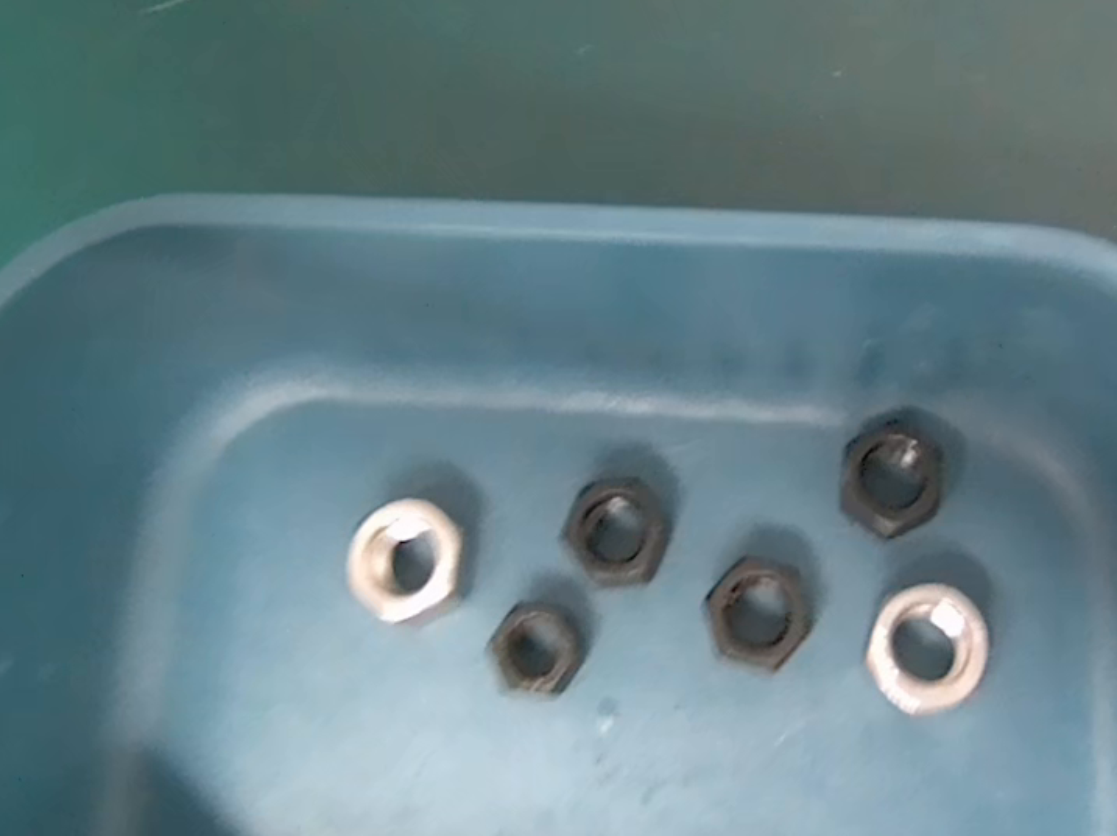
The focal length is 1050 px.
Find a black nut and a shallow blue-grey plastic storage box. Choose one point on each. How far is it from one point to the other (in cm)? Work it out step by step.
Black nut: pixel (890, 464), depth ≈ 28.0 cm
Shallow blue-grey plastic storage box: pixel (80, 749), depth ≈ 26.4 cm
Difference across the image ≈ 21.9 cm
Depth difference = 28.0 - 26.4 = 1.6 cm
Distance = sqrt(difference across the image^2 + depth difference^2) = sqrt(21.9^2 + 1.6^2) = 22.0 cm
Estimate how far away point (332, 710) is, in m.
0.27
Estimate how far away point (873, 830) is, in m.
0.26
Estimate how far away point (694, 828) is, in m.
0.26
